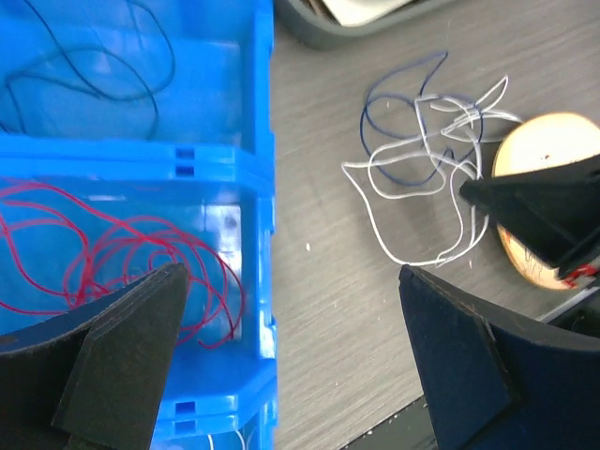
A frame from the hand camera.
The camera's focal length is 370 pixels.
Camera distance of the spot at (62, 339)?
A. 7.1 centimeters
B. 4.5 centimeters
A

Along the viewing direction, how far away is the spot at (34, 52)?
A. 17.8 centimeters
B. 29.6 centimeters
C. 82.3 centimeters
D. 49.4 centimeters
B

Assess if the spot at (518, 377) is at a larger distance from the camera than the spot at (396, 273).
A. Yes
B. No
B

Estimate how far the spot at (62, 339) lies from the spot at (34, 52) in the physical scene.
A. 65.5 centimeters
B. 32.6 centimeters
B

What's the range from the camera to the spot at (417, 225)?
A. 27.0 centimeters
B. 38.6 centimeters
B

Could you estimate how far the spot at (307, 256) is from the camera?
A. 8.1 centimeters
B. 16.9 centimeters
C. 73.8 centimeters
D. 35.3 centimeters
D

How far does the spot at (396, 273) sit from the spot at (417, 225)?
A. 2.7 centimeters
B. 1.3 centimeters
C. 5.6 centimeters
D. 11.4 centimeters
C

